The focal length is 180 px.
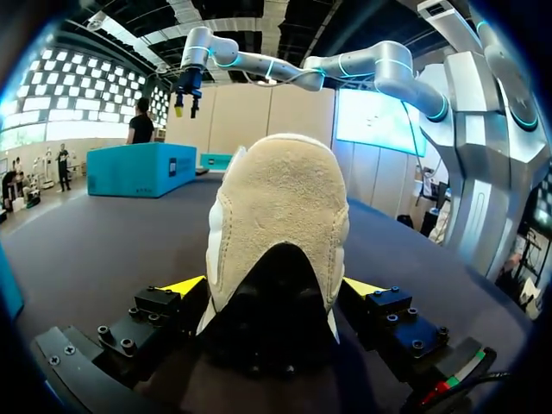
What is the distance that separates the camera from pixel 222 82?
4673 mm

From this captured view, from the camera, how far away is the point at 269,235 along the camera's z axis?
63 mm

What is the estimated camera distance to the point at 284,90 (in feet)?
6.35

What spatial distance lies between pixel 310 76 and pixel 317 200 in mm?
789

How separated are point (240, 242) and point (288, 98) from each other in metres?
2.37

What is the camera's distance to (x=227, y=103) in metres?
2.06

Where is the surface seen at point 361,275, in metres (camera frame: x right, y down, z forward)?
(0.101, 0.075, 0.185)

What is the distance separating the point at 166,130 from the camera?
2238 millimetres

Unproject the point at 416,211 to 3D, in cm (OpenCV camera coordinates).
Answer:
(223.5, 1.2, 225.7)

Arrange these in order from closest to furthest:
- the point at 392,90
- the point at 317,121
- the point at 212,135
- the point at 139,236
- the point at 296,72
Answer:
the point at 139,236 < the point at 392,90 < the point at 296,72 < the point at 317,121 < the point at 212,135

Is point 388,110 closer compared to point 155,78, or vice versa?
point 388,110

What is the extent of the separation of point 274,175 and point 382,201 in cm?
283.0

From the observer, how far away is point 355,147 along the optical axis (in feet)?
7.12

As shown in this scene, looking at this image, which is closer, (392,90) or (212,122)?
(392,90)

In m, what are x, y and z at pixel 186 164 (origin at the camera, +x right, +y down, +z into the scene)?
(-0.317, -0.168, 0.589)

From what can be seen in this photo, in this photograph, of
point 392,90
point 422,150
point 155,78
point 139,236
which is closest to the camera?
point 139,236

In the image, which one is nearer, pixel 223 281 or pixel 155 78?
pixel 223 281

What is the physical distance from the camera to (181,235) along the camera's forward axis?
232mm

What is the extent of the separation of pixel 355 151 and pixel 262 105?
4.451ft

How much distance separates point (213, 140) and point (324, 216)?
2.52 metres

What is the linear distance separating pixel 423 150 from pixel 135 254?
221.4 centimetres

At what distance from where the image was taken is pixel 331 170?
0.07 m

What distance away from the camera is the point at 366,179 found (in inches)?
90.50
